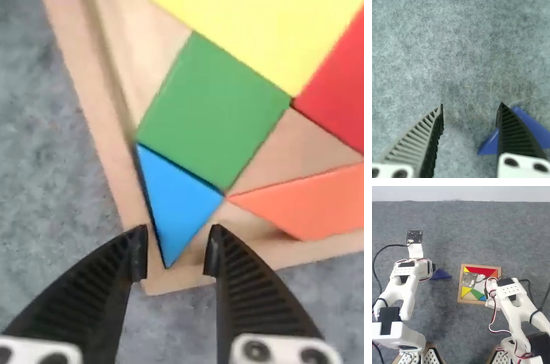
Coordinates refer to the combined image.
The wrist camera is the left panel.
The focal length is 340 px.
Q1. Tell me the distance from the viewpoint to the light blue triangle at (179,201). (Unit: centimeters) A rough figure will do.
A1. Its depth is about 12 cm.

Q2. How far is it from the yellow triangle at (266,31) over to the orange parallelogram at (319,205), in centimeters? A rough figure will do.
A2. ~6 cm

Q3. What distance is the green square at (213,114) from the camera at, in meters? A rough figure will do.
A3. Depth: 0.11 m.

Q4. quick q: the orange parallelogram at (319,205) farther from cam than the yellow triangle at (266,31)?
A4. yes

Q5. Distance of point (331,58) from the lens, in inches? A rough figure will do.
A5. Estimated at 4 in.

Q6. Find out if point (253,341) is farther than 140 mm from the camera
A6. no

